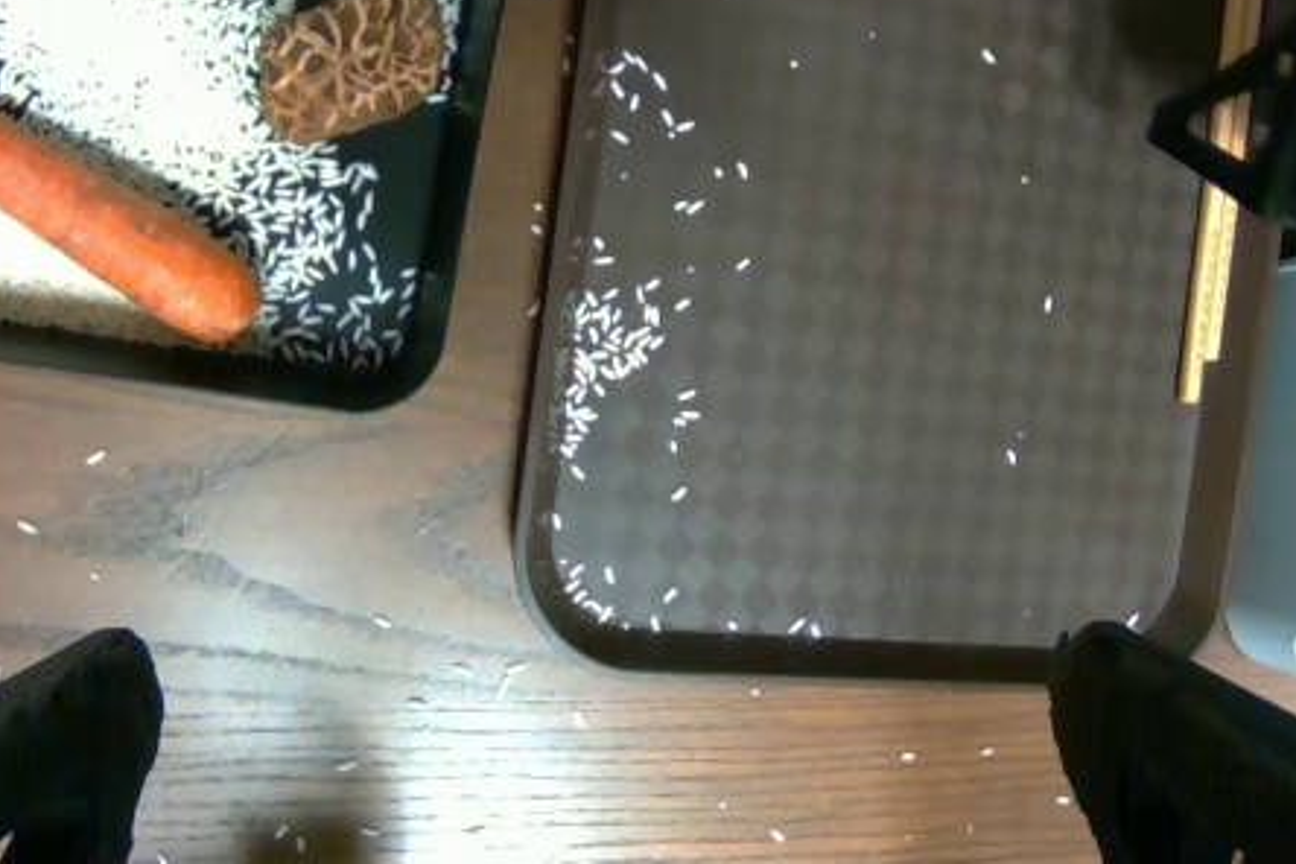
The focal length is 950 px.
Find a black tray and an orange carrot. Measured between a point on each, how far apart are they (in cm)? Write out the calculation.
Black tray: at (430, 188), depth ≈ 31.8 cm
Orange carrot: at (129, 240), depth ≈ 27.4 cm
Offset in the image plane ≈ 8.2 cm
Depth offset = 31.8 − 27.4 = 4.4 cm
Total distance = √(offset in the image plane² + depth offset²) = √(8.2² + 4.4²) = 9.3 cm
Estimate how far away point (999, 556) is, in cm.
37.7
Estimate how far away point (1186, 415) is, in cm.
39.6
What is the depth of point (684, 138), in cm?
33.9
